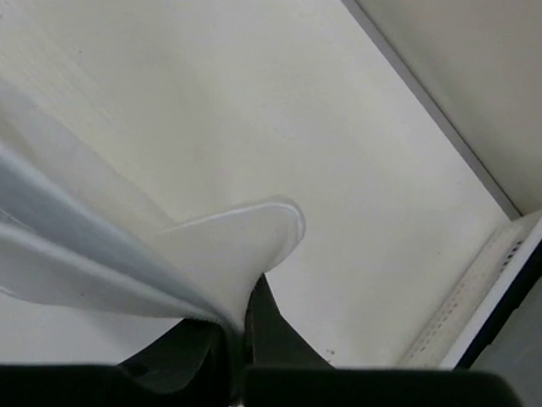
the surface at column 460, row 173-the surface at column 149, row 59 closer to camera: the surface at column 149, row 59
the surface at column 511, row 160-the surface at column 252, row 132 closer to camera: the surface at column 252, row 132
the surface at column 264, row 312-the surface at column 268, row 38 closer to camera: the surface at column 264, row 312
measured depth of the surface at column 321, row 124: 50.4 centimetres
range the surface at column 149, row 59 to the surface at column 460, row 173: 38.3 centimetres
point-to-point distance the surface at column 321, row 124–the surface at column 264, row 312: 41.5 centimetres
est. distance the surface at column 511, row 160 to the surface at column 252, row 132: 31.9 centimetres
